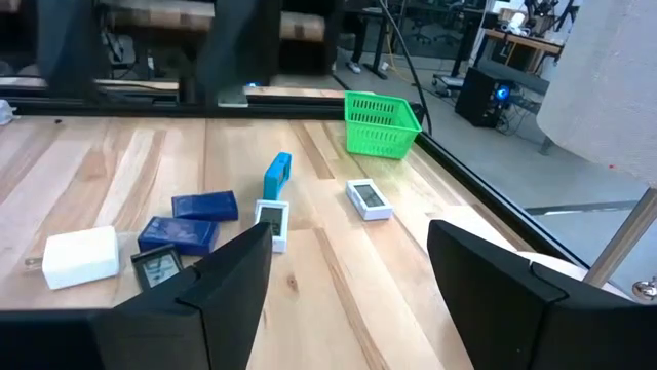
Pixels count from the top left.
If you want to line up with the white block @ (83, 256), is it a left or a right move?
left
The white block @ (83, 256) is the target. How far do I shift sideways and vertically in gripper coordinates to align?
left by 19.4 cm, down by 8.3 cm
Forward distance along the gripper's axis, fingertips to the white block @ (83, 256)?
11.8 cm
